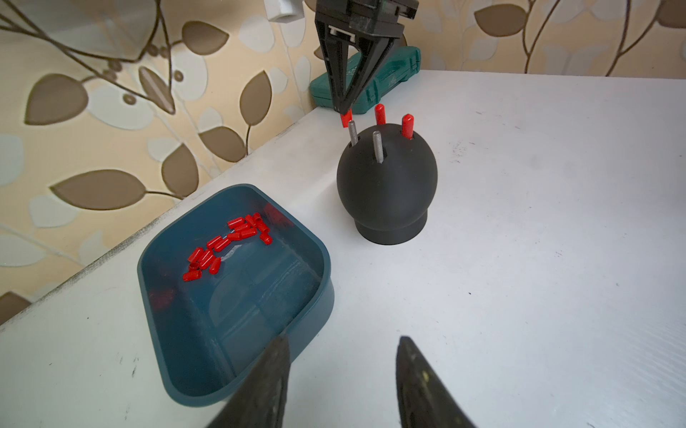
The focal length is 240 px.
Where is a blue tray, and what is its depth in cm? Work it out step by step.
Pixel: (328, 293)
Edges: (150, 336), (319, 239)
Apparent span = sqrt((319 - 150)**2 + (336 - 239)**2) = 195 px
Physical span ~ 18.0 cm
Distance from the camera = focal length * physical span / apparent span = 240 * 18.0 / 195 = 22.2 cm
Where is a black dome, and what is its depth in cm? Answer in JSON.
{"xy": [386, 193], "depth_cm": 23.9}
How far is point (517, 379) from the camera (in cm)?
18.9
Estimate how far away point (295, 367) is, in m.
0.233
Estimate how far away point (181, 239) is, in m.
0.335
